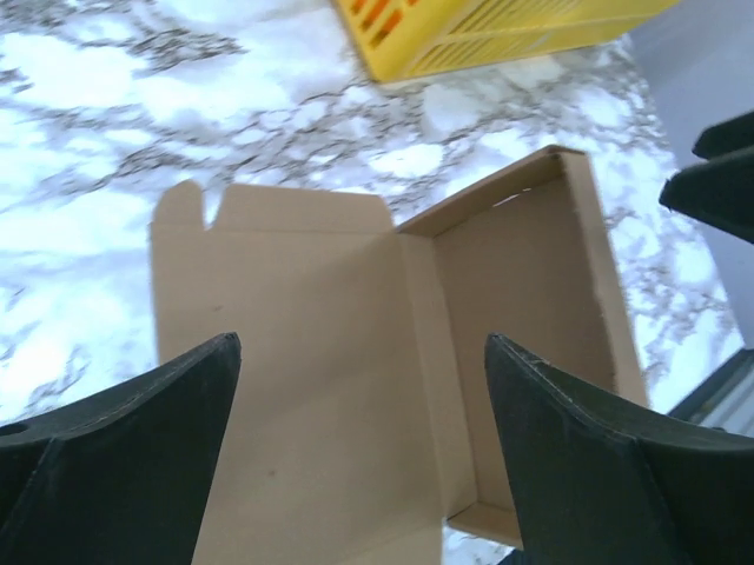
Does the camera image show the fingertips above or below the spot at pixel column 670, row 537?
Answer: Above.
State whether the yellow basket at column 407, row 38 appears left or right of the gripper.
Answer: Right.
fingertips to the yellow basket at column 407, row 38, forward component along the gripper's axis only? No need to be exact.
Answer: Approximately 0.23 meters.
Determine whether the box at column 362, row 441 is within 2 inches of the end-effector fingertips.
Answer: No.
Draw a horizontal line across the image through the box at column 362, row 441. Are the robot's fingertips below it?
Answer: No.
